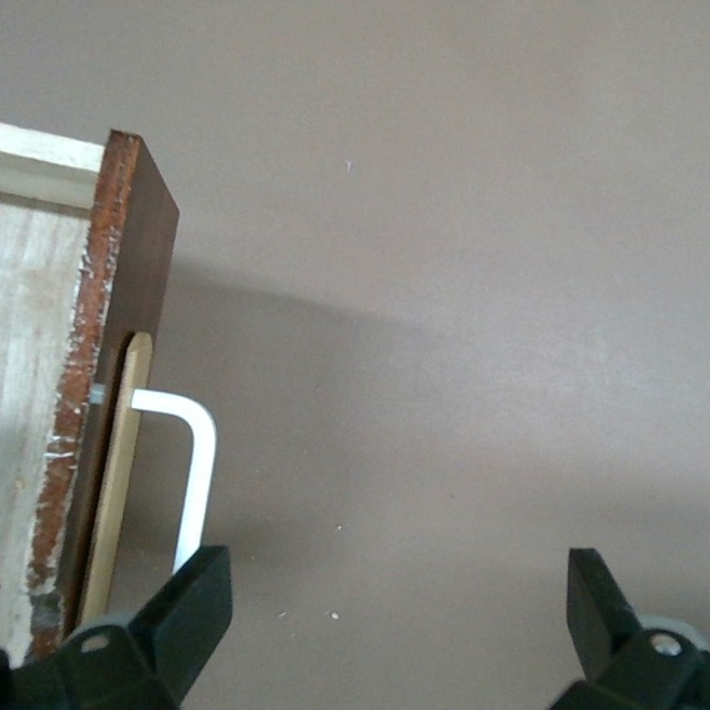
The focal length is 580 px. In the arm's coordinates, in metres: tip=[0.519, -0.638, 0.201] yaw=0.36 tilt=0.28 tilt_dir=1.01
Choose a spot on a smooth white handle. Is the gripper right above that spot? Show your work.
Smooth white handle: pixel (145, 400)
Spot straight below the gripper: (346, 485)
Gap right in the image ~ -0.076 m
Gap up in the image ~ 0.052 m
Image right, in the arm's axes = (cos(yaw), sin(yaw)) = (cos(0.36), sin(0.36)) = (0.936, 0.352)
Image up, in the arm's axes = (-sin(yaw), cos(yaw)) = (-0.352, 0.936)
Move = gap right * image right + gap up * image up = -0.076 * (0.936, 0.352) + 0.052 * (-0.352, 0.936) = (-0.089, 0.022) m
New position = tip + move = (0.519, -0.638) + (-0.089, 0.022) = (0.430, -0.616) m
Distance to move = sqrt((-0.089)**2 + 0.022**2) = 0.092 m
Lined up (within 0.02 m)? 0.092 >= 0.02, so no
